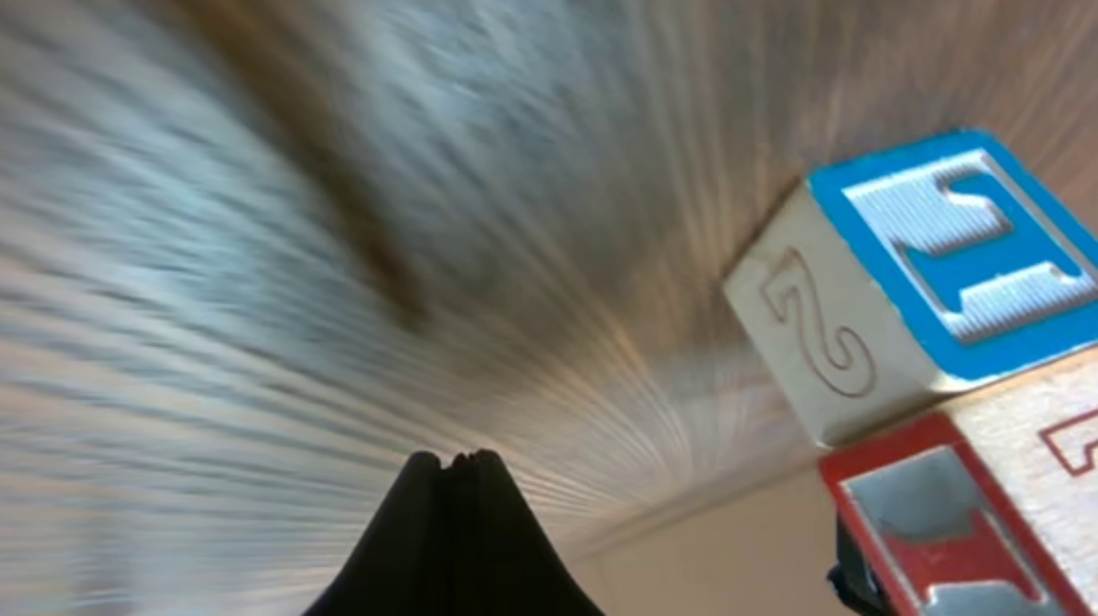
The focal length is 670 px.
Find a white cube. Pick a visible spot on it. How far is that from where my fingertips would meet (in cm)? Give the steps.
Where the fingertips would meet: at (452, 484), depth ≈ 9.5 cm
White cube: at (917, 286), depth ≈ 7.6 cm
Forward = object depth - fingertip depth = 7.6 - 9.5 = -1.9 cm
Right of the fingertips ≈ 5.4 cm
Down from the fingertips ≈ -3.0 cm
Straight-line distance = √(forward² + right² + down²) = √((-1.9)² + 5.4² + (-3.0)²) = 6.5 cm
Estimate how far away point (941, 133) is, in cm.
9.1
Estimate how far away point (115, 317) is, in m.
0.064
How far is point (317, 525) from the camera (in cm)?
17.0
